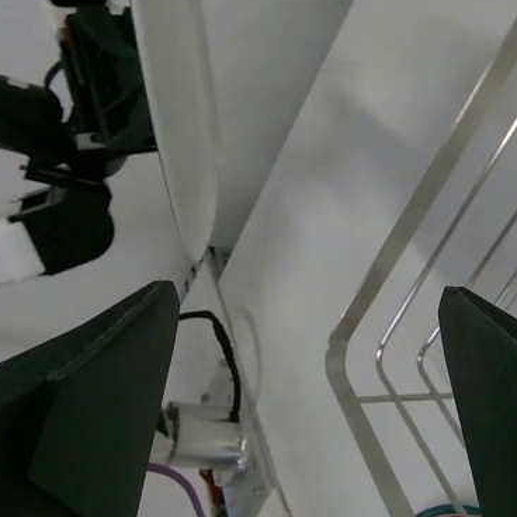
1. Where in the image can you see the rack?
(516, 159)
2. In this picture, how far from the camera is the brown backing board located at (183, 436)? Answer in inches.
This photo doesn't show any brown backing board.
